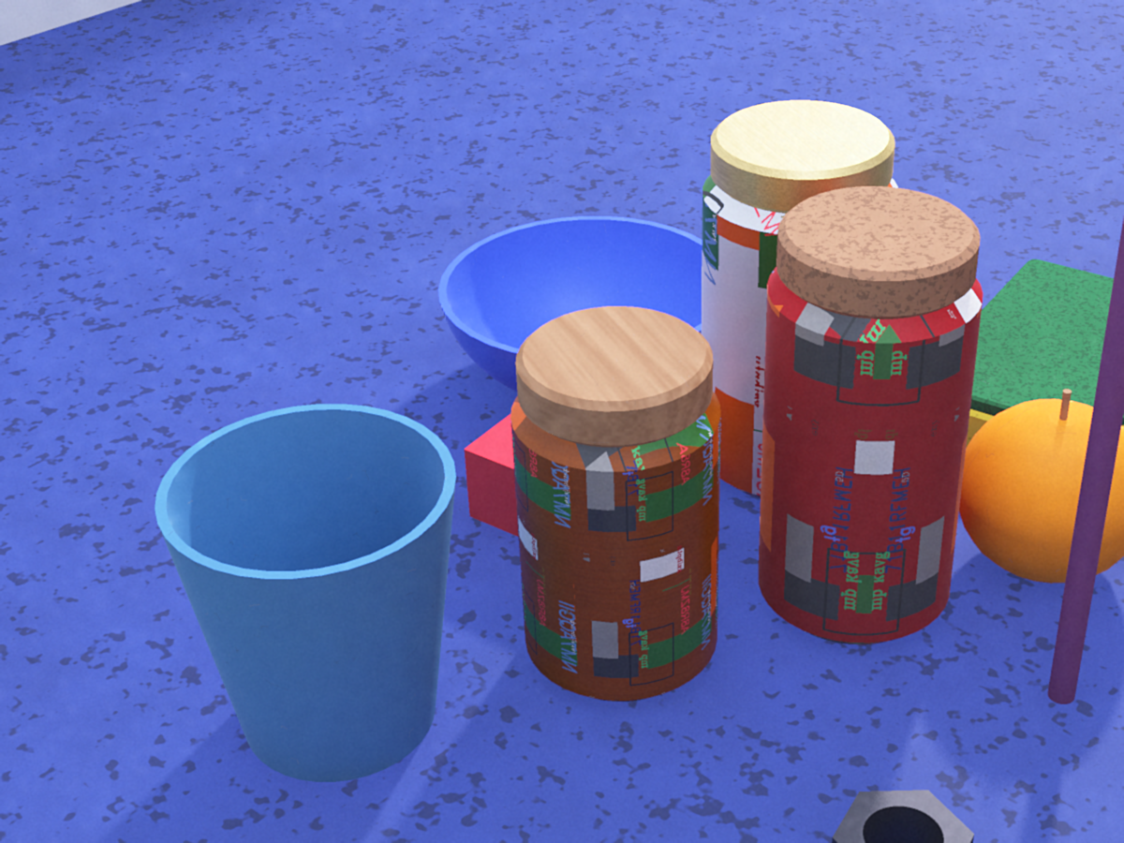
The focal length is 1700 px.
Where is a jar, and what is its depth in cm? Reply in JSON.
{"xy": [617, 501], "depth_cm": 46.7}
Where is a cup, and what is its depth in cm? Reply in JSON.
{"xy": [327, 632], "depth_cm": 45.0}
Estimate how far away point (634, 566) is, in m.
0.480
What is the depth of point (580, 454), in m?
0.464
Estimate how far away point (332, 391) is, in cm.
67.0
